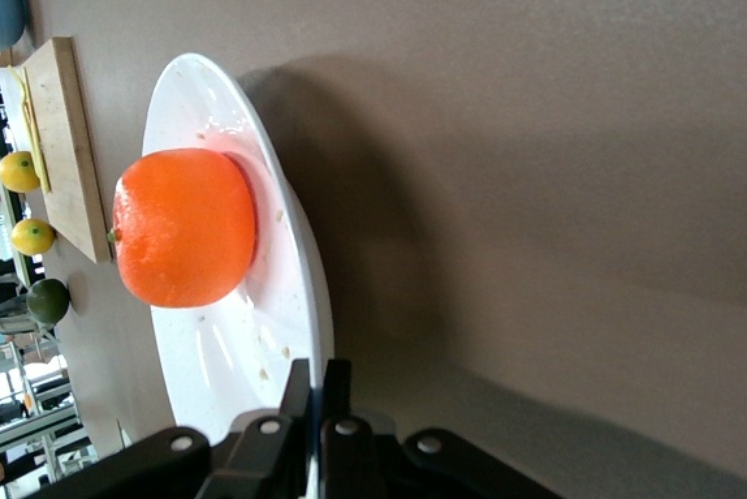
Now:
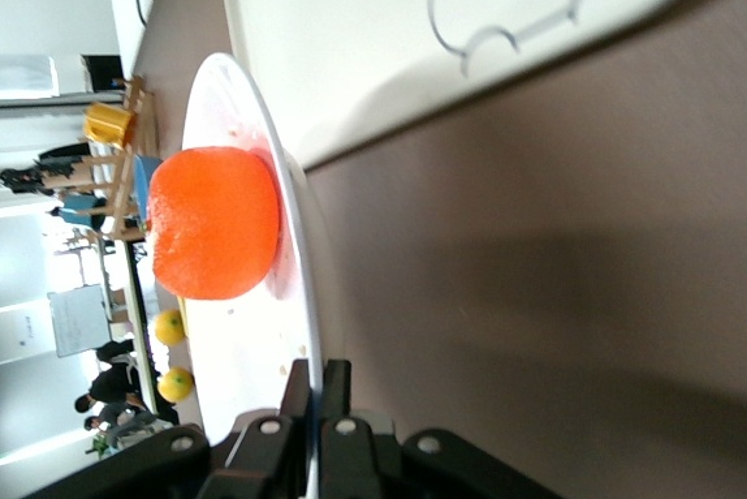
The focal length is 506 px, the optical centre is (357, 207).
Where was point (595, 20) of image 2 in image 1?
out of view
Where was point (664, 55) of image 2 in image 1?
out of view
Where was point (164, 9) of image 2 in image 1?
out of view
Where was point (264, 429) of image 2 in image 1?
on the gripper
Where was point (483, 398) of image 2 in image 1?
[316, 141]
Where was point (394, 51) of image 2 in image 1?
out of view
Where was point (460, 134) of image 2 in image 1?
out of view
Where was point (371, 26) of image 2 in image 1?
out of view
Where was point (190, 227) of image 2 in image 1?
moved
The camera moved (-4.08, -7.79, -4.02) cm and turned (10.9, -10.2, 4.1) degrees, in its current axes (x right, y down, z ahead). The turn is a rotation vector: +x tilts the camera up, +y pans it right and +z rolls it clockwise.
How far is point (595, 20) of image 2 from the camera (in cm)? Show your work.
Match in image 1: out of view, so can't triangulate
Estimated depth ~ 16.2 cm
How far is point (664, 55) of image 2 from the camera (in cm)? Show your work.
Match in image 1: out of view, so can't triangulate
Estimated depth ~ 14.3 cm
